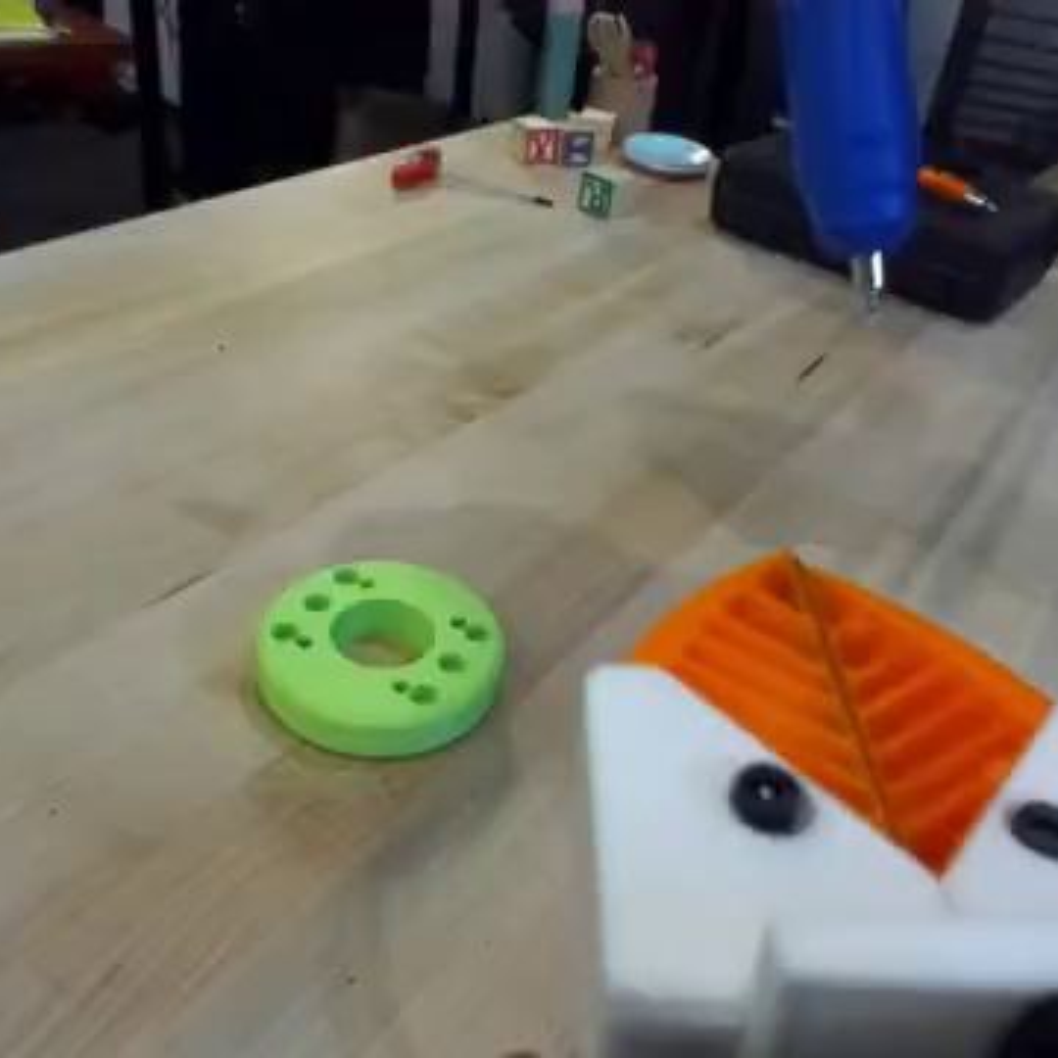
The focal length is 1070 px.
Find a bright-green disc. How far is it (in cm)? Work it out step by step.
Pixel: (380, 650)
Endpoints: (257, 659), (504, 659)
Size in the image = 504 - 257 = 247 px
True size ≈ 8.6 cm
Depth = focal length × true size / size in the image = 1070 × 8.6 / 247 = 37.3 cm
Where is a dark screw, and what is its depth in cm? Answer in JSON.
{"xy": [765, 792], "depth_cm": 11.2}
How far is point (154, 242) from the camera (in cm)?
68.1
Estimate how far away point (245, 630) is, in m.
0.408
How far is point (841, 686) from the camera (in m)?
0.139
